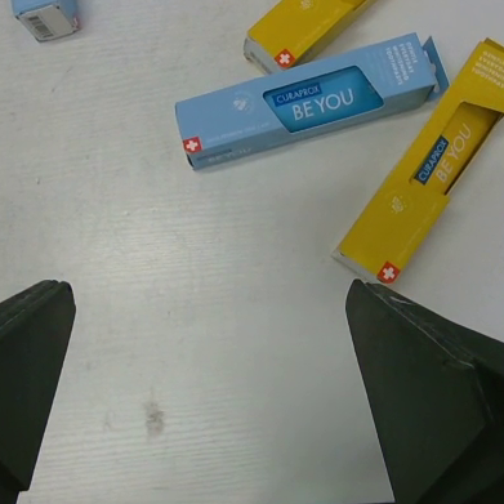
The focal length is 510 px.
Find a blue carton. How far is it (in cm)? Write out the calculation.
Position in the image: (362, 85)
Opposite edges: (180, 137), (441, 63)
Span in pixels = √((441 − 180)² + (137 − 63)²) = 271 px
Real span ≈ 17.0 cm
Distance = focal length × real span ÷ span in pixels = 510 × 17.0 ÷ 271 = 32.0 cm
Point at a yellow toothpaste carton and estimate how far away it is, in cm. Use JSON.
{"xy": [411, 199], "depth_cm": 29.1}
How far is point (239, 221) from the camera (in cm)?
33.5
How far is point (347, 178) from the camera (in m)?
0.333
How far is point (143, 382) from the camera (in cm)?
32.3
